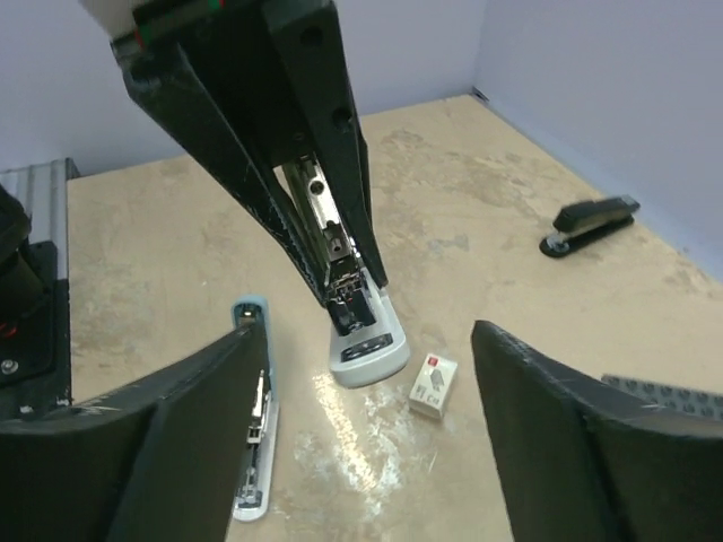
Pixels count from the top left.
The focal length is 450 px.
how much distance between gripper fingers and the white box at (430, 390)
a. 0.277 m
b. 0.401 m
a.
